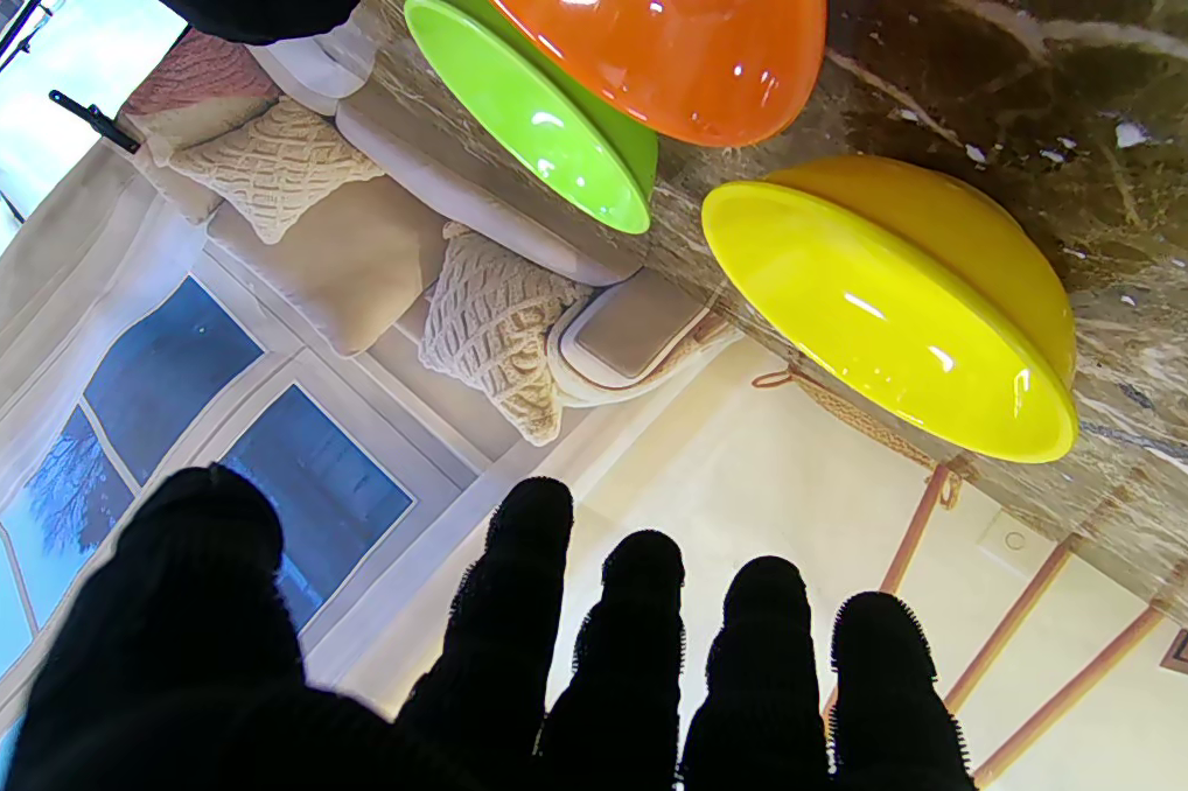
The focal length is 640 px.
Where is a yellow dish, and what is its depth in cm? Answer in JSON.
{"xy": [945, 357], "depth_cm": 25.2}
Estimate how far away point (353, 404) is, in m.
0.662
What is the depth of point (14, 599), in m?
0.709
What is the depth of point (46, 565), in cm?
70.6
